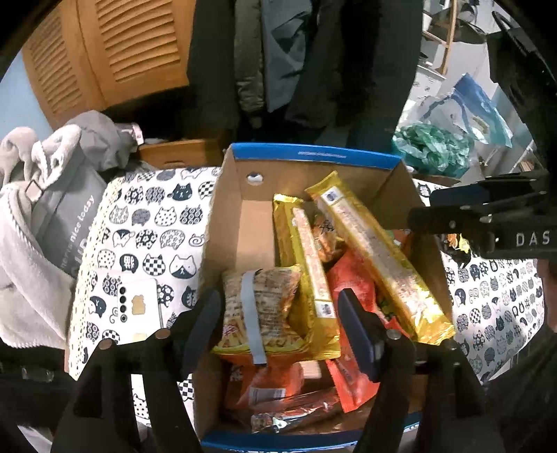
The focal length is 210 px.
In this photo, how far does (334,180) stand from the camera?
23.0 cm

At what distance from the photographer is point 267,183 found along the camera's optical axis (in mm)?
298

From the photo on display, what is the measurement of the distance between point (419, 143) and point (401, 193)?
0.998 feet

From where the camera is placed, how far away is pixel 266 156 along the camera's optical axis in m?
0.25

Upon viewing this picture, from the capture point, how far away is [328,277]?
0.21 m

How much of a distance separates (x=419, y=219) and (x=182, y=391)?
0.31 metres

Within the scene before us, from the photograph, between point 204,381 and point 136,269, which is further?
point 136,269

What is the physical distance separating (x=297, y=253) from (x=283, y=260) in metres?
0.03

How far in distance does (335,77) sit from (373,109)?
0.17 m

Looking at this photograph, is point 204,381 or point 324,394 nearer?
point 204,381

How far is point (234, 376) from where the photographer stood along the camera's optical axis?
16.6 cm

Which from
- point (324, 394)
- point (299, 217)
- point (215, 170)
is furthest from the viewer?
point (215, 170)

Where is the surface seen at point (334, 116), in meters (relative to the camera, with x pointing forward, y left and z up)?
(0.514, -0.159, 0.328)

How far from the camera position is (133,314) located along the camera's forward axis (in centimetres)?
24.1

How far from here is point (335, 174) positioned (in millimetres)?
239

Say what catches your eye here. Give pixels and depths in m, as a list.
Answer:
- box (240, 223): 0.313 m

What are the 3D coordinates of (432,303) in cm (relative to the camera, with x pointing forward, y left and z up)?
(14.3, -13.5, -6.0)

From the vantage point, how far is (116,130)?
0.44 meters
